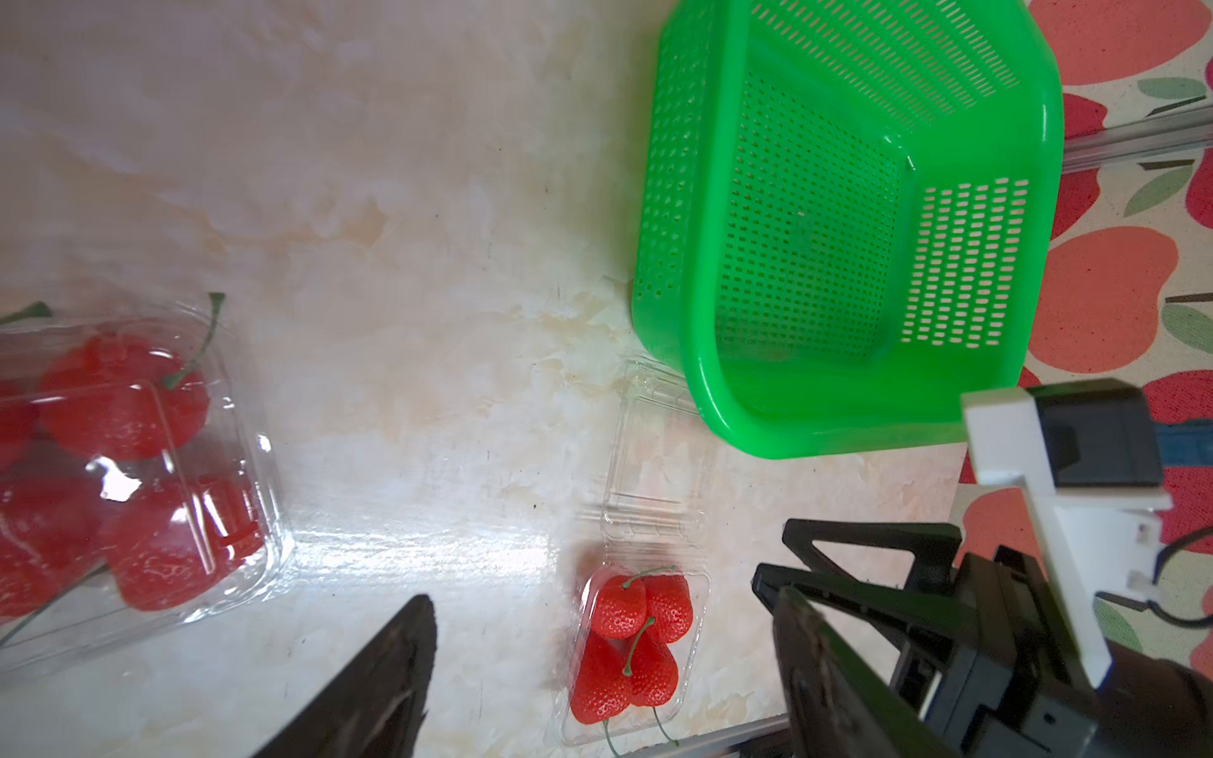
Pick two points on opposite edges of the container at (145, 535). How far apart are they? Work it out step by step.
True size: about 12.1 cm
Edges: (145, 302), (145, 635)
Size in the image = 635 - 302 = 333 px
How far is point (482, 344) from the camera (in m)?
0.220
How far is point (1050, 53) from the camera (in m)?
0.296
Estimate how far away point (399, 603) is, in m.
0.214
